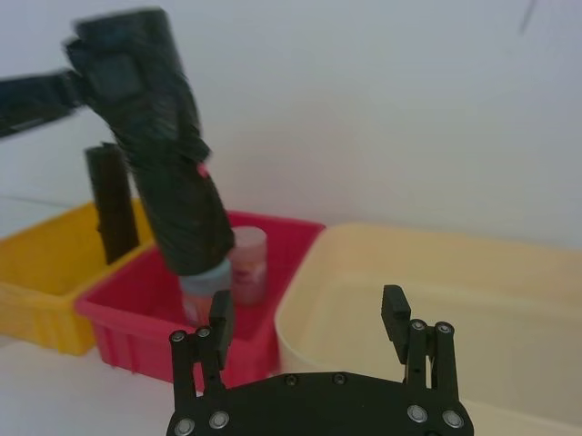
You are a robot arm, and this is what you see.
Prompt: Compare the depth of point (323, 394) and the garbage bag seen at (168, 172). Which is farther?
1) the garbage bag seen at (168, 172) 2) point (323, 394)
Response: 1

Prompt: Checking: how far is point (65, 239) from my camera right now?
1) 1107 millimeters 2) 1668 millimeters 3) 735 millimeters 4) 488 millimeters
Response: 4

Prompt: Can you tell how far point (308, 247) is from the camera?
1) 1302 millimeters 2) 2363 millimeters 3) 395 millimeters 4) 718 millimeters
Response: 3

Prompt: Checking: how far is point (352, 160) from my camera right now?
1) 491 millimeters 2) 292 millimeters
Response: 1

Prompt: Point (408, 331) vs point (123, 172): is the first one nearer the camera?
1) Yes 2) No
Response: 1

Prompt: What's the distance from my viewpoint to point (547, 24)?
1) 376 millimeters 2) 233 millimeters 3) 606 millimeters
Response: 1

